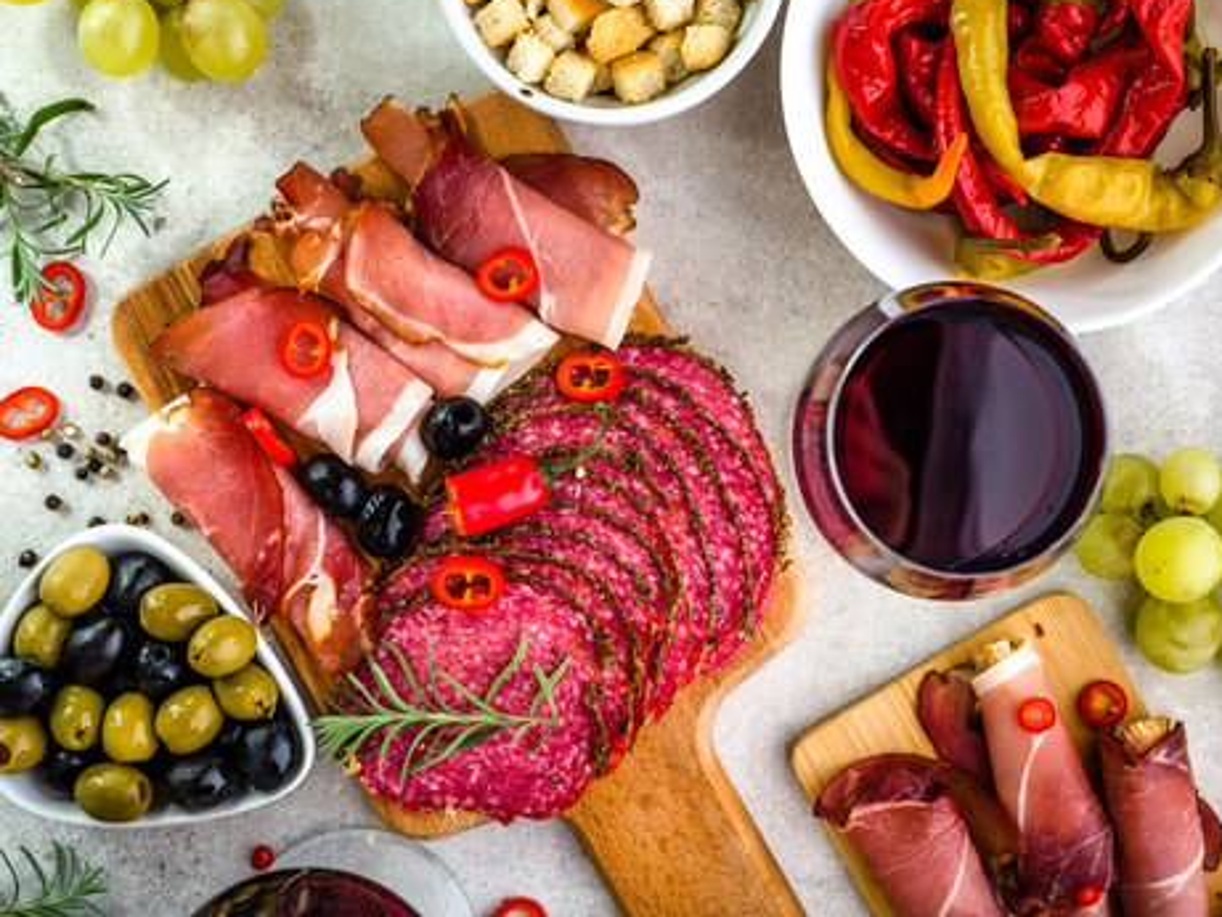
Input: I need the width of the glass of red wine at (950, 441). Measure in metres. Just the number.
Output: 0.083
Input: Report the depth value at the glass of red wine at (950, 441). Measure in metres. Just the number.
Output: 0.503
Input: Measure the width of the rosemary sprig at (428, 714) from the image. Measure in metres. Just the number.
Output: 0.037
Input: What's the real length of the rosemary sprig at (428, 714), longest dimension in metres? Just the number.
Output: 0.071
